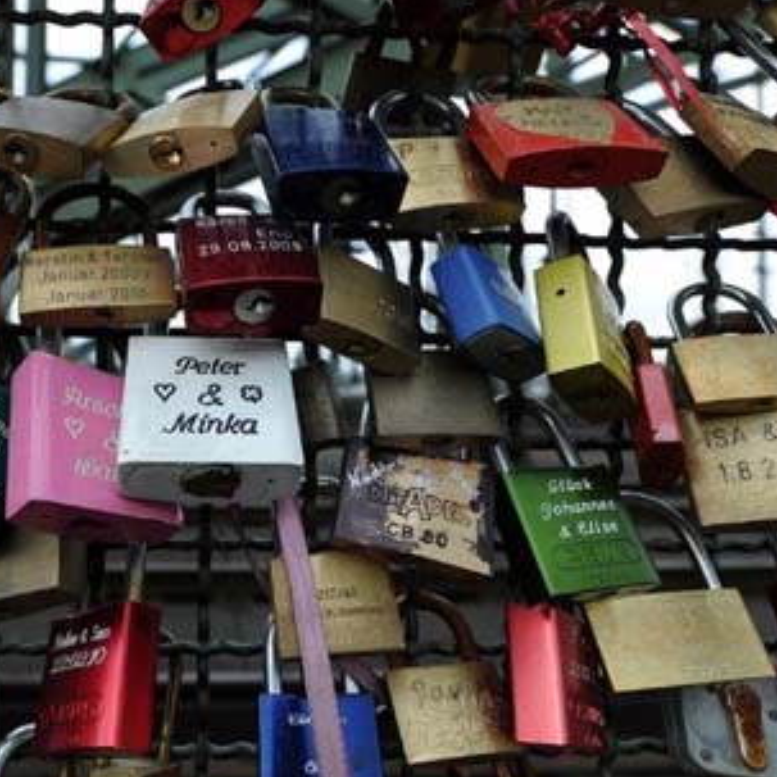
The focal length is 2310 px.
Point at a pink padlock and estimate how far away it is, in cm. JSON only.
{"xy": [73, 457], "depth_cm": 51.0}
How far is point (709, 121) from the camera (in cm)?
56.2
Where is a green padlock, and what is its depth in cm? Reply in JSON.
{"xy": [565, 521], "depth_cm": 53.7}
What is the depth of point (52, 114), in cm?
54.4
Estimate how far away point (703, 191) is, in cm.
56.5
